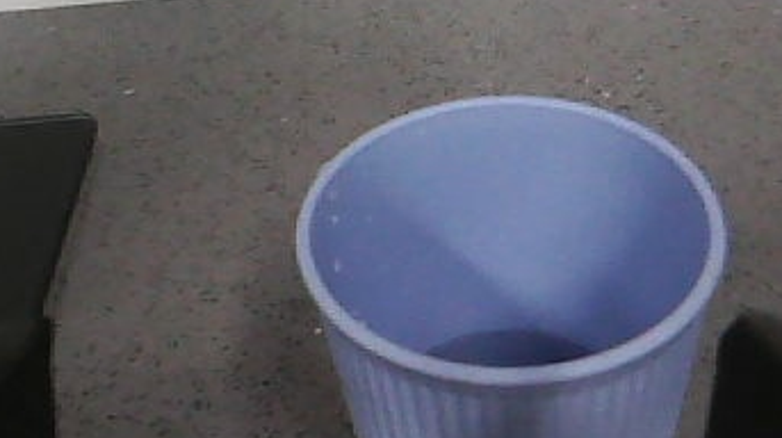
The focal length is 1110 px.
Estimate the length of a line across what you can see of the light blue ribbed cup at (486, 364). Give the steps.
Physical span ≈ 7.0 cm
Edge pixels: (327, 318), (675, 419)
Span in pixels = √((675 − 327)² + (419 − 318)²) = 362 px
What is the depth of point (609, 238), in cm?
24.5
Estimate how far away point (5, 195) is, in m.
0.398
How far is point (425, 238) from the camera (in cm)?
25.3
